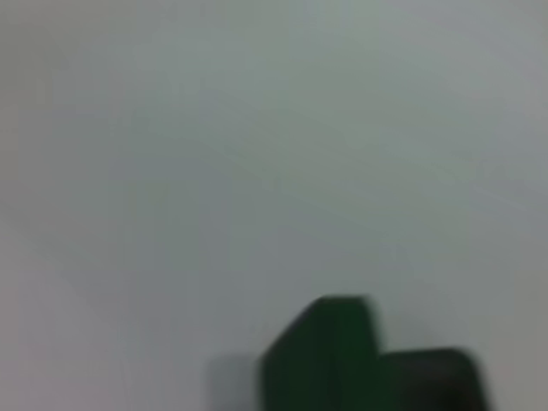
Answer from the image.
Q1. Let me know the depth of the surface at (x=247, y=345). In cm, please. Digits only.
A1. 32.2

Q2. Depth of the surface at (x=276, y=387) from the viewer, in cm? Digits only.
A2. 28.8

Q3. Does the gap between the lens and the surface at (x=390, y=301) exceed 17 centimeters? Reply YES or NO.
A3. YES

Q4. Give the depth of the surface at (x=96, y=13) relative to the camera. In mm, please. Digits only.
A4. 393

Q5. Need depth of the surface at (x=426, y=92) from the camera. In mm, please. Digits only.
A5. 387

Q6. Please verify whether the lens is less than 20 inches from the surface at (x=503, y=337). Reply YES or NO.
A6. YES

